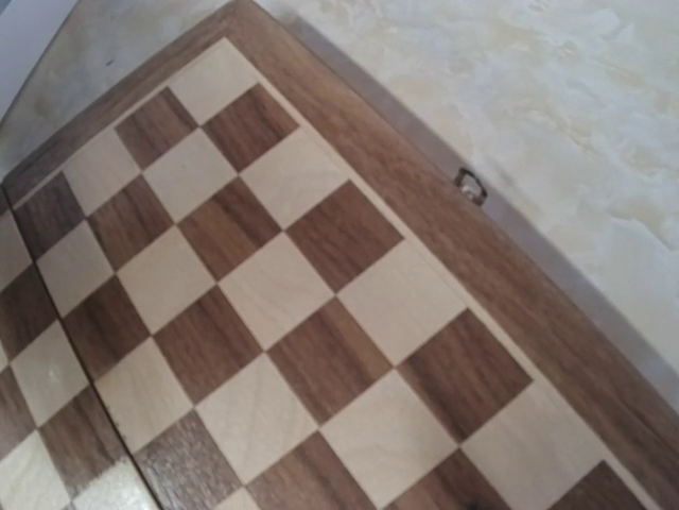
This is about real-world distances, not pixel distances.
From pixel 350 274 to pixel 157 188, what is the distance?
86mm

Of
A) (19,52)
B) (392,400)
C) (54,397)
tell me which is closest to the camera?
(392,400)

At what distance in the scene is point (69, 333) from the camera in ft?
0.63

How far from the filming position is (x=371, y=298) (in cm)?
17.3

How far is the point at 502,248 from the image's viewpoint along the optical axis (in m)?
0.17

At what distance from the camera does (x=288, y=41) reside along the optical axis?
21.9cm

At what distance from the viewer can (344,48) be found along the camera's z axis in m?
0.24

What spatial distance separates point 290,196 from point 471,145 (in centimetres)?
7.8

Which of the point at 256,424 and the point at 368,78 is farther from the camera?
the point at 368,78

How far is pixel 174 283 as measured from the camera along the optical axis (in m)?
0.19

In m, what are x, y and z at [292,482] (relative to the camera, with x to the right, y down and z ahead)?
(-0.013, 0.069, 0.158)

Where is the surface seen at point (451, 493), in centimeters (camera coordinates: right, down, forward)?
(3.4, 6.9, 14.8)

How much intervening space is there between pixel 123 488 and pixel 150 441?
1.9cm

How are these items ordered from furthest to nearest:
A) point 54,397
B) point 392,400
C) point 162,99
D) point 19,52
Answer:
1. point 19,52
2. point 162,99
3. point 54,397
4. point 392,400

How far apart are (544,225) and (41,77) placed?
0.28 metres

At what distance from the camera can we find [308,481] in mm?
157

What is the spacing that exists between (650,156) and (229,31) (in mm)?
186

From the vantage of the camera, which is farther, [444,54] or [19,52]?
[19,52]

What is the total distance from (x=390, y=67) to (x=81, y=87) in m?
0.17

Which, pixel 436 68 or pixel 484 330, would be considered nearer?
pixel 484 330

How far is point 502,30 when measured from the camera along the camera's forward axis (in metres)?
0.23

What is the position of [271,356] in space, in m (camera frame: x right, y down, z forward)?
(-0.021, 0.033, 0.173)

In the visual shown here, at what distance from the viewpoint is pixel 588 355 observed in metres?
0.15
